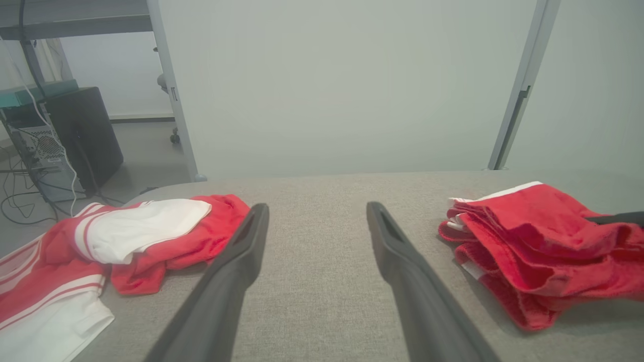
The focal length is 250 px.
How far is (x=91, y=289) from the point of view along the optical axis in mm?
226

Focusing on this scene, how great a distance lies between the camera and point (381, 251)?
0.086 metres

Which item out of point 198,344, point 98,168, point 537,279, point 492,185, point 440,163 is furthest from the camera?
point 98,168

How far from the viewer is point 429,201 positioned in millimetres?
370

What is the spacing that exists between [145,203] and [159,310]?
17.9 centimetres

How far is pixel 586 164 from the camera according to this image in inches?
32.40

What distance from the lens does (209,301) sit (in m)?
0.062

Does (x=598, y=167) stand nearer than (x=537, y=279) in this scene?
No

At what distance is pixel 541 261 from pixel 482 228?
0.052 metres

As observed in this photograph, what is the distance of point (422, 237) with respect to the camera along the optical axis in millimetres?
295

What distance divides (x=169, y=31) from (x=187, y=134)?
0.261m

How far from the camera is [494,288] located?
222mm

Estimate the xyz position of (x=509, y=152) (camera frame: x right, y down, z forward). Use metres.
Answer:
(0.615, -0.130, 0.794)

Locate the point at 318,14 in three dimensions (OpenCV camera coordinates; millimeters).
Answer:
(-9, -431, 590)

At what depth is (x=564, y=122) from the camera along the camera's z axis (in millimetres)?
749

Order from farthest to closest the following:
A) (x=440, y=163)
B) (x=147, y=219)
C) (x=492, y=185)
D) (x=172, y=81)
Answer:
(x=440, y=163) > (x=172, y=81) > (x=492, y=185) > (x=147, y=219)

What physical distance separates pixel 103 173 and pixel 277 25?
4.115ft

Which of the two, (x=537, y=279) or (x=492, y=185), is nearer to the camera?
(x=537, y=279)

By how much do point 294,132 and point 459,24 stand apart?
1.694 feet

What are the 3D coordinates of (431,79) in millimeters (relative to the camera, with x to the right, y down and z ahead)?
(303, -312, 677)

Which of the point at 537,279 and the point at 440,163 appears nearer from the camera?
the point at 537,279

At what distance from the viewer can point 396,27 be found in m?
0.613

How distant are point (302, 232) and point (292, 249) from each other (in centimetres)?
3.2
